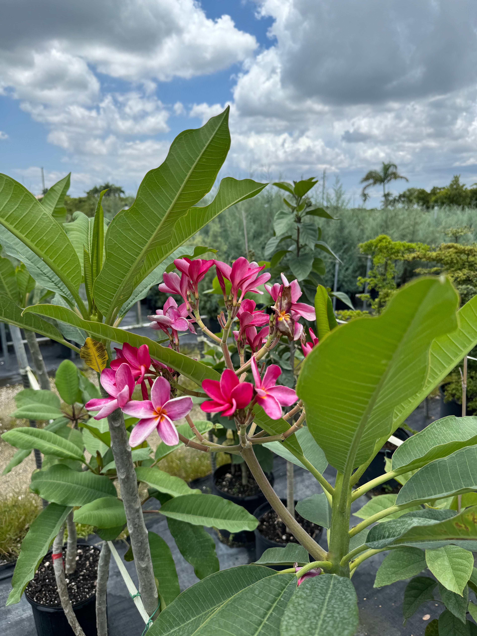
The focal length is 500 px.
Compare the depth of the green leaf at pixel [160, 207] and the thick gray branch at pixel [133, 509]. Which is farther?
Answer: thick gray branch
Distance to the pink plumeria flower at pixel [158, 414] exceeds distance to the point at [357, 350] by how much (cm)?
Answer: 9.9
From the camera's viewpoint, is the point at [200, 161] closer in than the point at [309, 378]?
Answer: No.
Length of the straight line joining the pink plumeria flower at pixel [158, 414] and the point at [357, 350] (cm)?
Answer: 23.1
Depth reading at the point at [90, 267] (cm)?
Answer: 75.8
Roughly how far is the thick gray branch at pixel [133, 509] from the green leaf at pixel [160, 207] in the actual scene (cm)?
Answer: 49.3
